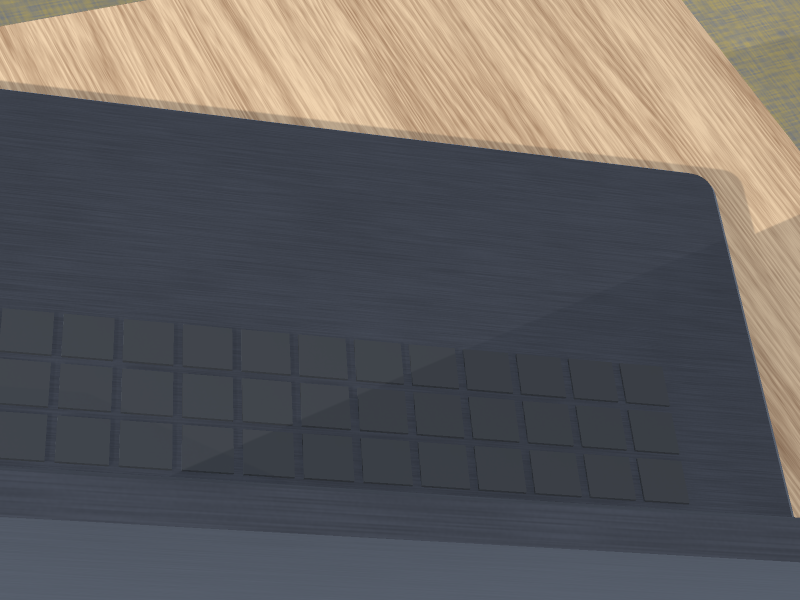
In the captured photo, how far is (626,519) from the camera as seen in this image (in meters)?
0.266

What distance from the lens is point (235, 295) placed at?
20.74 inches

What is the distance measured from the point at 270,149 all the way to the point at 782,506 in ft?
0.713

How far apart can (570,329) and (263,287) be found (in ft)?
0.358

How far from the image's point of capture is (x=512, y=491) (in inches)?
20.02

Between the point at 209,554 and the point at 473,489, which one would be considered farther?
the point at 473,489

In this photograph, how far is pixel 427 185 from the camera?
57.8cm

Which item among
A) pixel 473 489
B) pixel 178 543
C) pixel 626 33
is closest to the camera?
pixel 178 543

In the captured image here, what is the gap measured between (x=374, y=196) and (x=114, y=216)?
9.4cm

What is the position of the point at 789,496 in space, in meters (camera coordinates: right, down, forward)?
(0.136, 0.069, 0.553)

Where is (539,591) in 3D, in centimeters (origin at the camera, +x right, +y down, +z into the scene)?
(2.5, 5.3, 28.8)

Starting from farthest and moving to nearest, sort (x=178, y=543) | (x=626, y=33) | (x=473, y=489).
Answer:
1. (x=626, y=33)
2. (x=473, y=489)
3. (x=178, y=543)

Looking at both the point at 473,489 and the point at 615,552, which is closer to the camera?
the point at 615,552

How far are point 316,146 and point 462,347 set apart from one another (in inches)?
3.77

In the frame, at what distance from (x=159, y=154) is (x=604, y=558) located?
32.4cm

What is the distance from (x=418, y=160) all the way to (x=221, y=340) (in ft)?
0.379

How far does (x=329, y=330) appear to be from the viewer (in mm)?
528

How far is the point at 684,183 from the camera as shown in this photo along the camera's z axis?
0.614 metres

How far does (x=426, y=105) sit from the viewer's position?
2.032 feet

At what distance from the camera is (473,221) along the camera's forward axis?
0.574 meters

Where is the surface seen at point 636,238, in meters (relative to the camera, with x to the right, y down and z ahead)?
(0.088, -0.023, 0.590)

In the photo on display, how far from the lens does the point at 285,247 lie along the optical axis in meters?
0.544
